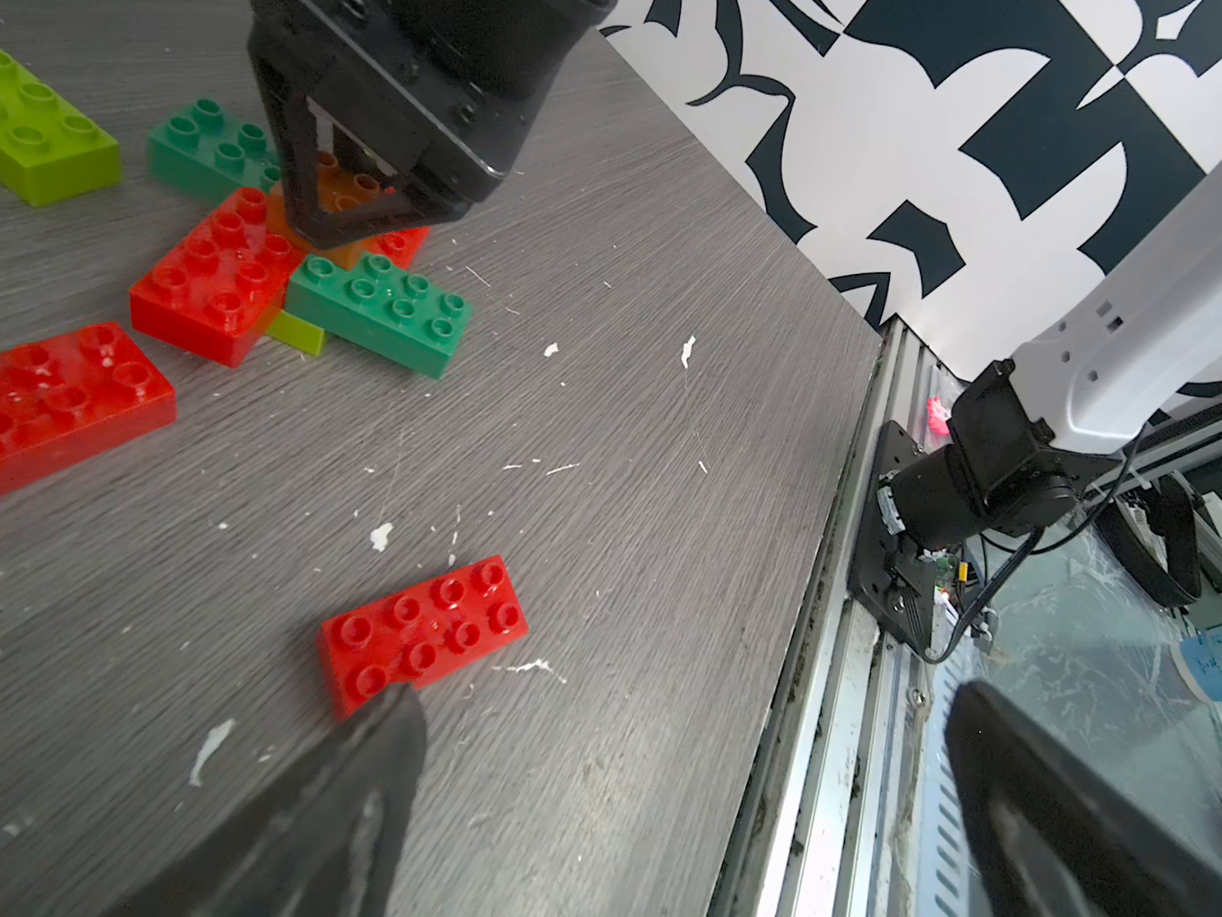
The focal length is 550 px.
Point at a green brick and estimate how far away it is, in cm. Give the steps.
Location: (379, 307)
Opposite edges: (360, 344), (395, 266)
Span in the image = √((395 - 360)² + (344 - 266)²) = 85 px
True span ≈ 3.5 cm
Distance = focal length · true span / span in the image = 550 · 3.5 / 85 = 22.6 cm
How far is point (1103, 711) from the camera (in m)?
0.495
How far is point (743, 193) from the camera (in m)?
0.631
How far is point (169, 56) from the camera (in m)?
0.275
